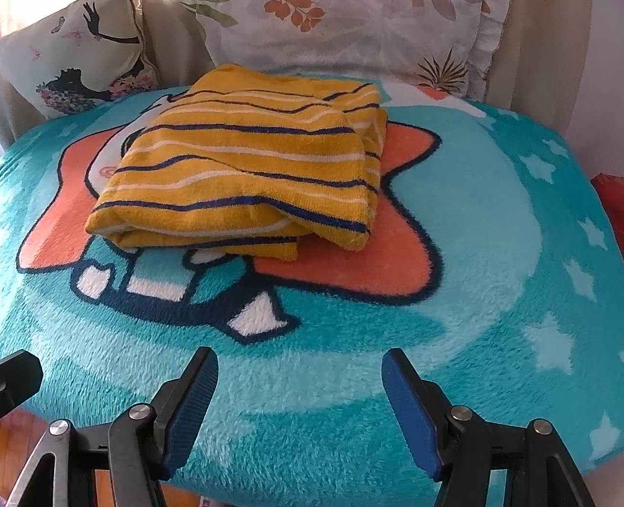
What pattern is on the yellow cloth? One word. Stripes
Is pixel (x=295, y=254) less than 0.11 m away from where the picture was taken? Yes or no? no
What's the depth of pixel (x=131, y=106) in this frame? Depth: 0.420 m.
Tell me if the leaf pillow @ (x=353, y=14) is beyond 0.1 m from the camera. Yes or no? yes
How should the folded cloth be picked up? Grip several layers together and lift slowly so it stays folded.
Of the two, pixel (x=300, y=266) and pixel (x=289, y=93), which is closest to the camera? Pixel (x=300, y=266), I think.
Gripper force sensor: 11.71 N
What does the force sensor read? The gripper force sensor reads 11.71 N.
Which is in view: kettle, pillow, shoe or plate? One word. Pillow
